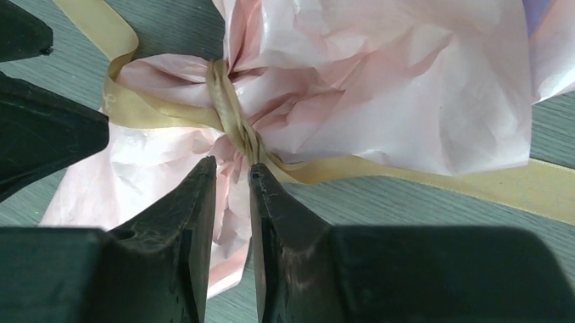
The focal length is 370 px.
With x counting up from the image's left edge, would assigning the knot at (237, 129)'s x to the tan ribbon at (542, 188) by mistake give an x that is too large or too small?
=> too small
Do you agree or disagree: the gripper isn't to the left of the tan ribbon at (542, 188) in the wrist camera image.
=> disagree
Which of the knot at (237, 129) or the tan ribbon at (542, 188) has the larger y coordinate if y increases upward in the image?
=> the knot
